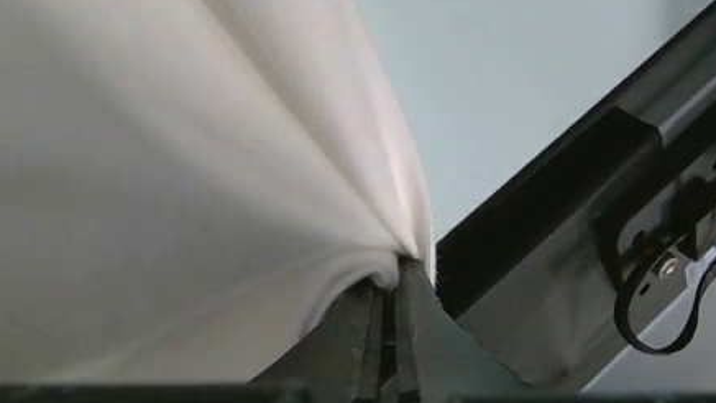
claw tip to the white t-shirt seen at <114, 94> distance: 0.073 metres
